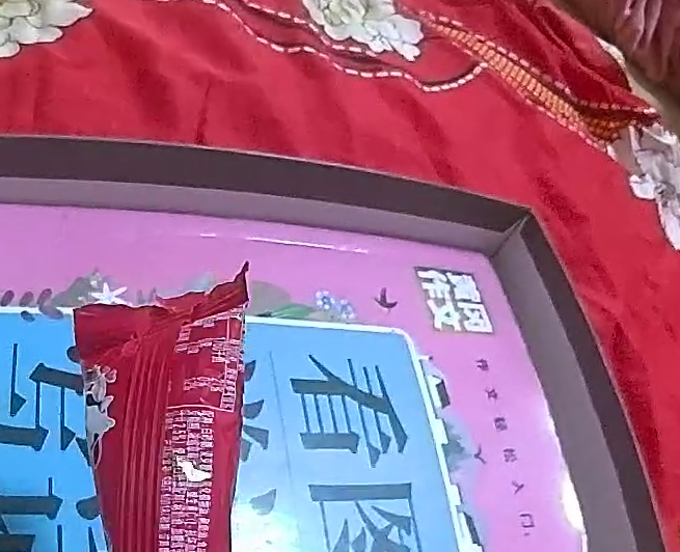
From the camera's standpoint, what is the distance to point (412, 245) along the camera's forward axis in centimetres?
28.0

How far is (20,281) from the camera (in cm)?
19.3

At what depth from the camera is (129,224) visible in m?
0.23

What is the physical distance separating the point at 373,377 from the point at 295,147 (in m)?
0.11

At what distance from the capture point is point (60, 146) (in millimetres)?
205

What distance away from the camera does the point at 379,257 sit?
0.875 ft

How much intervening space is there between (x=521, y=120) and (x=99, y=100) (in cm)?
25.1

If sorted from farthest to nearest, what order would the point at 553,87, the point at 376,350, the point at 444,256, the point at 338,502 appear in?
the point at 553,87
the point at 444,256
the point at 376,350
the point at 338,502

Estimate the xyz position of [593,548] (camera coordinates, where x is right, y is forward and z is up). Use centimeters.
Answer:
(10.2, 21.6, -9.6)

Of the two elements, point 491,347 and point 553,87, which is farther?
point 553,87

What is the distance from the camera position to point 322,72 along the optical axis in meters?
0.33

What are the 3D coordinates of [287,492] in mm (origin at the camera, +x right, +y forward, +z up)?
(-15, 184, -65)

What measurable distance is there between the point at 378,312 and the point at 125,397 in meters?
0.16

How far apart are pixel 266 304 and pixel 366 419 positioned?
0.177ft

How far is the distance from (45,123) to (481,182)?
0.21m

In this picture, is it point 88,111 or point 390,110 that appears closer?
point 88,111

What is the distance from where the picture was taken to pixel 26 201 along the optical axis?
0.21 meters

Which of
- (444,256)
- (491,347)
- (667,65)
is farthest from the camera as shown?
(667,65)

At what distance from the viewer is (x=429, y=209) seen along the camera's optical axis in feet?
0.90

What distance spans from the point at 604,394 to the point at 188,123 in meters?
0.20

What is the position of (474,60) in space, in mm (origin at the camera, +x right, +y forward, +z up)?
(95, 411, 146)

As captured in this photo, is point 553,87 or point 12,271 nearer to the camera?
point 12,271

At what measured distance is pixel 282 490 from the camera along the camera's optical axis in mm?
184
